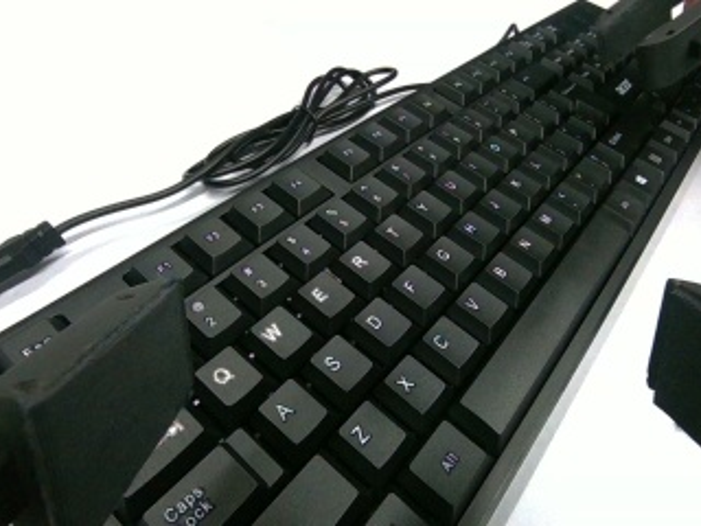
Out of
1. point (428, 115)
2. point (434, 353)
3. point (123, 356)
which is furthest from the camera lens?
point (428, 115)

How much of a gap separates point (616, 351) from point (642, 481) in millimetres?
46

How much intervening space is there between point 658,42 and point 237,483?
0.729ft

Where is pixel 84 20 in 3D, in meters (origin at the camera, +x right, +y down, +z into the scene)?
(-0.156, -0.142, 0.286)

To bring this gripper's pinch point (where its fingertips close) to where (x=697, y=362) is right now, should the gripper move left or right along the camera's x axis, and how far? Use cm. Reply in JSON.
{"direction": "right", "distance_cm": 3.6}

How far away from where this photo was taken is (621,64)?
0.958ft

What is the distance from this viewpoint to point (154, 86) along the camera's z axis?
24.9 cm

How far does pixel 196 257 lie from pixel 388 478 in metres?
0.089

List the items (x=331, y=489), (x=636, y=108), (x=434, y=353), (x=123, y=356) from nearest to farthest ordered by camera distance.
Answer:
(x=123, y=356) < (x=331, y=489) < (x=434, y=353) < (x=636, y=108)

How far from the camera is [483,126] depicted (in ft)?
0.721

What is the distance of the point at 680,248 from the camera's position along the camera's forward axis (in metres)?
0.208

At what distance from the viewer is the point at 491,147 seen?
0.690 feet

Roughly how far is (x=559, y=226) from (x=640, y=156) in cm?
8.1

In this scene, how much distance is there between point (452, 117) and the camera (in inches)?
9.02

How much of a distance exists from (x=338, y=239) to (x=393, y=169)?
0.142ft

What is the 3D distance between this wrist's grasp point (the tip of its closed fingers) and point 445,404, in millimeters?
43

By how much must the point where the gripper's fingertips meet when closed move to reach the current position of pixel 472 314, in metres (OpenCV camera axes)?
(0.023, 0.009, 0.039)

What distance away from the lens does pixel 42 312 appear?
13.7 cm

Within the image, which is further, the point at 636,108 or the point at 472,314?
the point at 636,108

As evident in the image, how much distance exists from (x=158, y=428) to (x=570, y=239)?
16.3 centimetres

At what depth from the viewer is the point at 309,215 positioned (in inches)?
6.85

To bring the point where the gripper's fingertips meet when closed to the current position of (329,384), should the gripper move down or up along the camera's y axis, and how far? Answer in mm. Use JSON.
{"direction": "down", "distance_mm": 26}

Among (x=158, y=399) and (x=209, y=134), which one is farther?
(x=209, y=134)

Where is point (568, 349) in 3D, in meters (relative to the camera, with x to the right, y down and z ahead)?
(0.072, 0.029, 0.153)

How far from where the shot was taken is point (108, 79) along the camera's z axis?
0.815ft

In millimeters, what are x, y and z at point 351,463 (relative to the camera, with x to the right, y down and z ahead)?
(0, 51, 122)

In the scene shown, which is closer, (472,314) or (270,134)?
(472,314)
